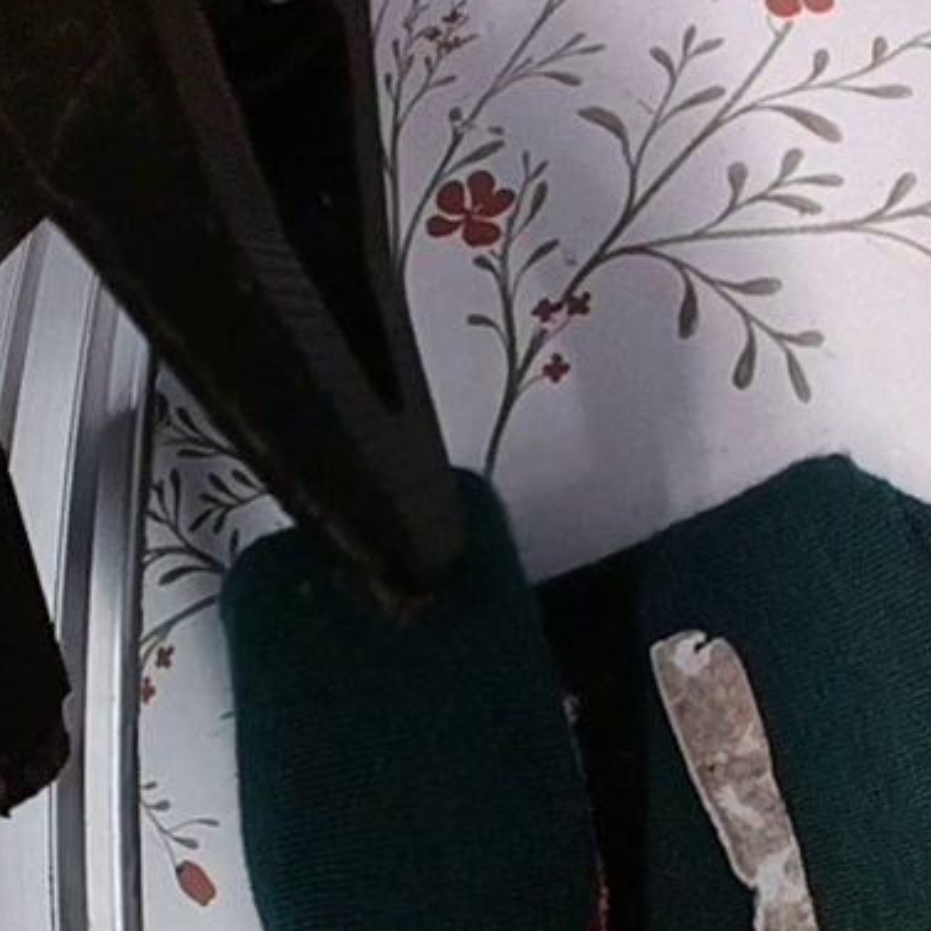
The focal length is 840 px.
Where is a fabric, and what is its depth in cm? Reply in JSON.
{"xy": [416, 798], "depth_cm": 8.1}
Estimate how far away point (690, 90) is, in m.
0.120
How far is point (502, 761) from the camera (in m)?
0.084
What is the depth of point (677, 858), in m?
0.089
